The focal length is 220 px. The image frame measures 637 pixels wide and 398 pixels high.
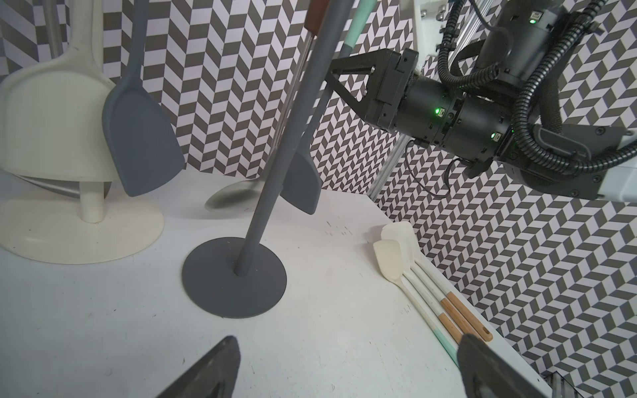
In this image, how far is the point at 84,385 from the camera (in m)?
0.18

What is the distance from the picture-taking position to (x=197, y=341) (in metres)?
0.25

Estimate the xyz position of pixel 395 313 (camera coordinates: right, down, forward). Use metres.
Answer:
(0.116, 0.184, 0.437)

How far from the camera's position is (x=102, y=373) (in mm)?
194

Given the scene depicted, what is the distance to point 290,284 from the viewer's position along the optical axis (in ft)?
1.21

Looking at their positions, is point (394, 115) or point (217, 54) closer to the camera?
point (394, 115)

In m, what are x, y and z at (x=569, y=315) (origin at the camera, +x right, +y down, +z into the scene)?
(0.543, 0.224, 0.517)

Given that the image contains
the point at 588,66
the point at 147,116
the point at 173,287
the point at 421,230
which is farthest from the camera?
the point at 421,230

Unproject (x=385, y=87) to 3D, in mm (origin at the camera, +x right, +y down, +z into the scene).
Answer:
(50, -117, 223)

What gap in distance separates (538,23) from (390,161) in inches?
25.58

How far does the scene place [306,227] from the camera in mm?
521

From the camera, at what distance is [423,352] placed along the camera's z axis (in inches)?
15.31

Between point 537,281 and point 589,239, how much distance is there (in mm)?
138

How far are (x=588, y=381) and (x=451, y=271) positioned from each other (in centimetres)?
34.7

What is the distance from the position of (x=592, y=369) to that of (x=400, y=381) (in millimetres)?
517

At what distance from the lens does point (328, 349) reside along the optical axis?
31.2 cm

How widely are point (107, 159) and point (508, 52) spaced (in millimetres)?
395

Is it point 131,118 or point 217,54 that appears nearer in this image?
point 131,118

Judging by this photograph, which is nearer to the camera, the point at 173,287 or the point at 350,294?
the point at 173,287

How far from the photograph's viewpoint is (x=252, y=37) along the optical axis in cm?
41.4

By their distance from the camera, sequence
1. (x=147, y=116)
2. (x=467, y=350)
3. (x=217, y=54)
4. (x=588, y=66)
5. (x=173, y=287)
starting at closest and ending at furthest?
(x=467, y=350) < (x=147, y=116) < (x=173, y=287) < (x=217, y=54) < (x=588, y=66)

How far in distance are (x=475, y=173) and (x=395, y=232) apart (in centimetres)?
35.8

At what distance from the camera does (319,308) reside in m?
0.36
